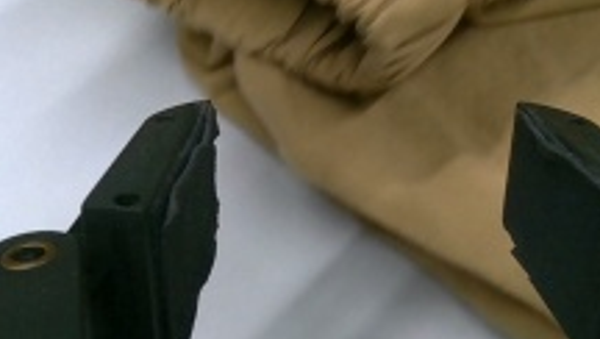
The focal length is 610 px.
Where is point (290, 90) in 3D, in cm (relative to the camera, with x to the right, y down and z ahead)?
(-0.2, -2.0, 14.9)

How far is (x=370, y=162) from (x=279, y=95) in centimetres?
2.8

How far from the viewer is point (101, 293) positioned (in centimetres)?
7.2

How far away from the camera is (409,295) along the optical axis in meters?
0.139

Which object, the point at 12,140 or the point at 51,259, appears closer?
the point at 51,259

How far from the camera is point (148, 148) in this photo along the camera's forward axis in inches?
3.36

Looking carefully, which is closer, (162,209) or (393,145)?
(162,209)

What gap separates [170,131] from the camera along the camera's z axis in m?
0.090

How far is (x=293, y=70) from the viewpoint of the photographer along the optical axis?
147 millimetres

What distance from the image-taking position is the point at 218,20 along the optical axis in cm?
14.3

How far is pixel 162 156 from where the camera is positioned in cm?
8.2

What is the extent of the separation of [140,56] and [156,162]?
0.102 m

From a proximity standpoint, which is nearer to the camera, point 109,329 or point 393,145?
point 109,329

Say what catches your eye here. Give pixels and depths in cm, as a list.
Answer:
- elastic waistband (287,15): 13.8 cm

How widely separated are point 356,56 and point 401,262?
0.160 feet

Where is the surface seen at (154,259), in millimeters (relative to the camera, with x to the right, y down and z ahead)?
(-17, 10, 71)

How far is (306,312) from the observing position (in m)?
0.138

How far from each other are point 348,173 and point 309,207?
0.014 m
